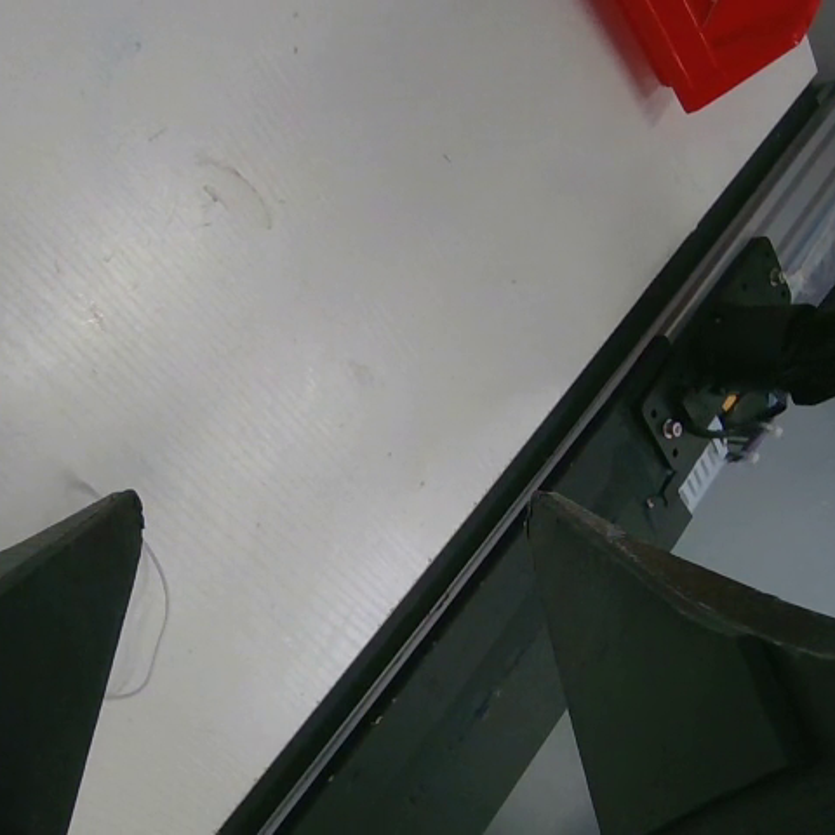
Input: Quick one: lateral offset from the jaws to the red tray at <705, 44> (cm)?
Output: Right by 22.7cm
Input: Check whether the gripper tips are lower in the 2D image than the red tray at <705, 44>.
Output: Yes
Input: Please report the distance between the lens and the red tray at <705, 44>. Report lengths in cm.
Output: 41.7cm
